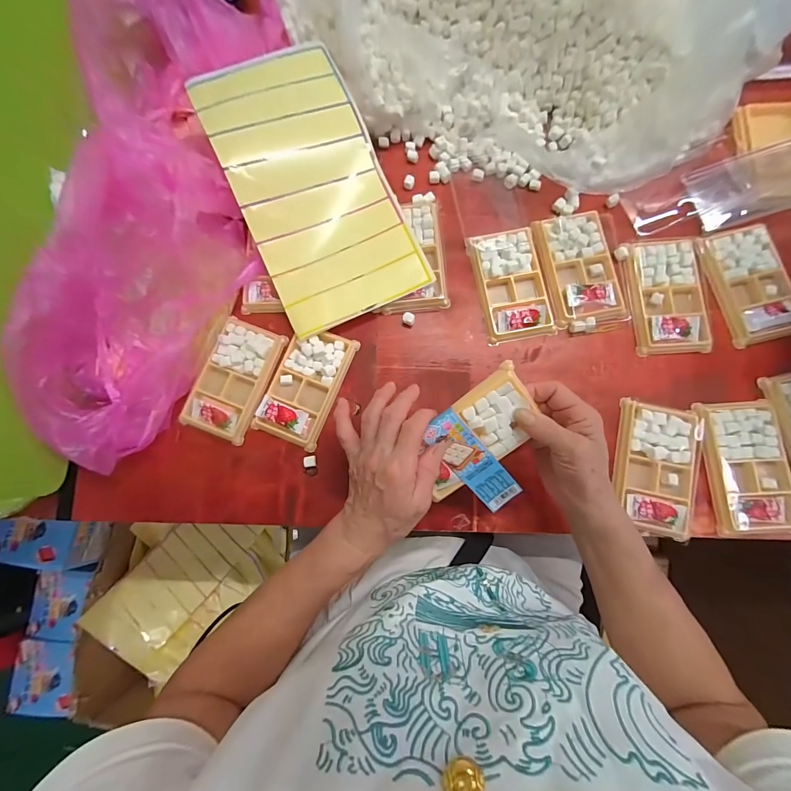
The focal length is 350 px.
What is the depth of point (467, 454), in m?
0.331
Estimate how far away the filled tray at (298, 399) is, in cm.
41.0
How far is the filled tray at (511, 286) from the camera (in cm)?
41.6
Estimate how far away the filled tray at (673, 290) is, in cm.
40.5
